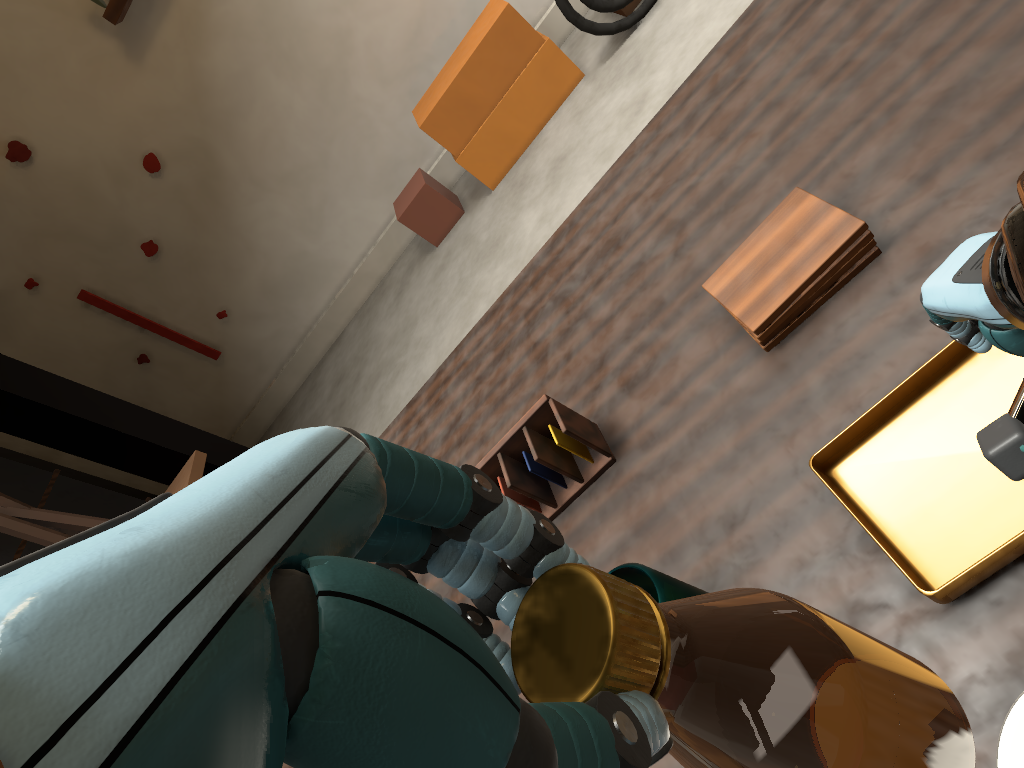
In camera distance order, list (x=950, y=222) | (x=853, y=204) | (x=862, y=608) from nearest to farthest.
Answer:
(x=862, y=608) → (x=950, y=222) → (x=853, y=204)

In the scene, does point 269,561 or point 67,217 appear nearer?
point 269,561

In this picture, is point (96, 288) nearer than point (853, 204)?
No

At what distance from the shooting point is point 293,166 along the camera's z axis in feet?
12.615

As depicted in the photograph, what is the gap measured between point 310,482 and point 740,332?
766 millimetres

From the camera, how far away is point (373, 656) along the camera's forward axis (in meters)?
0.074

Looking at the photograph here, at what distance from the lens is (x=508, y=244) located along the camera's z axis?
3.155 m

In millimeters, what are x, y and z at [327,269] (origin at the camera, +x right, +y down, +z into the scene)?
(-1267, -786, 4288)

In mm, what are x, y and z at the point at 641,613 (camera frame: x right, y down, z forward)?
(28, 50, 136)

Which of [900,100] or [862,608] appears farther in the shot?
[900,100]

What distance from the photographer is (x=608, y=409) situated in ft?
2.978

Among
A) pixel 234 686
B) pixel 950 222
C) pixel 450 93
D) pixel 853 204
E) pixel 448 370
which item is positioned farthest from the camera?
pixel 450 93

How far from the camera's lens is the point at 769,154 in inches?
34.83

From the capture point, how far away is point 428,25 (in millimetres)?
3572

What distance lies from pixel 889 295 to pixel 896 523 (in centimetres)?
24.7

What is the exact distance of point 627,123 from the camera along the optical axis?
2.790 metres

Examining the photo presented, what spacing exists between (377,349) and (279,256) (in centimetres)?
99.2

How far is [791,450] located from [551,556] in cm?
59.1

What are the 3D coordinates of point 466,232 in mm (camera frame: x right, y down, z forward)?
(-264, -879, 3621)

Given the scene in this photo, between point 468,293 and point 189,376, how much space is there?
2488 mm

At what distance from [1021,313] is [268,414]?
499.9 centimetres

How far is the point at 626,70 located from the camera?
3.010m

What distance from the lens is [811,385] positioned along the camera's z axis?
2.239 feet
